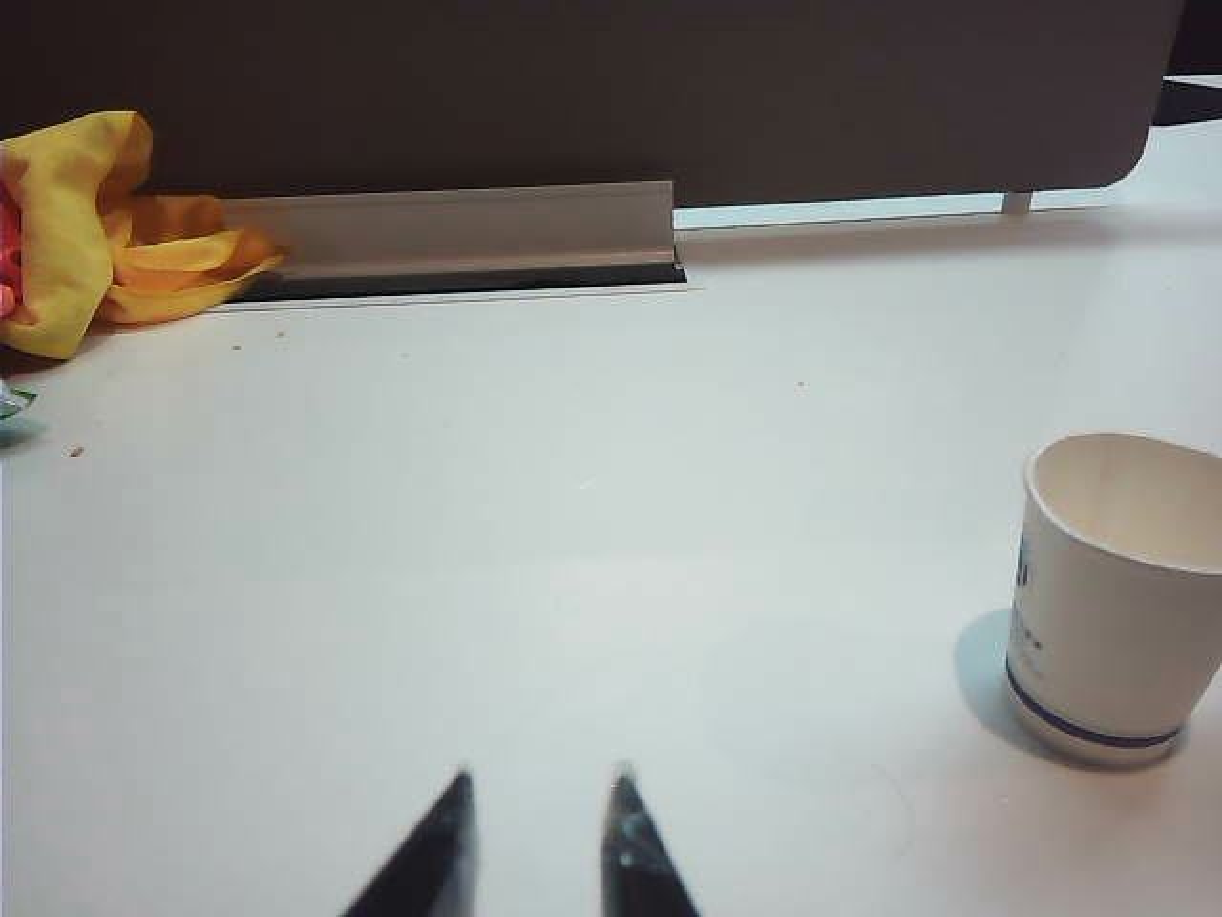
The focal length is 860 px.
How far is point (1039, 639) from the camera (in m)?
0.27
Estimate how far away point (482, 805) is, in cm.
26.8
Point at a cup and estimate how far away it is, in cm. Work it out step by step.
Pixel: (1114, 654)
Edge pixels: (1114, 434), (1114, 765)
Size in the image = 765 - 434 = 331 px
True size ~ 10.3 cm
Distance from the camera = focal length * true size / size in the image = 860 * 10.3 / 331 = 26.8 cm
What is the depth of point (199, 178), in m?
0.71
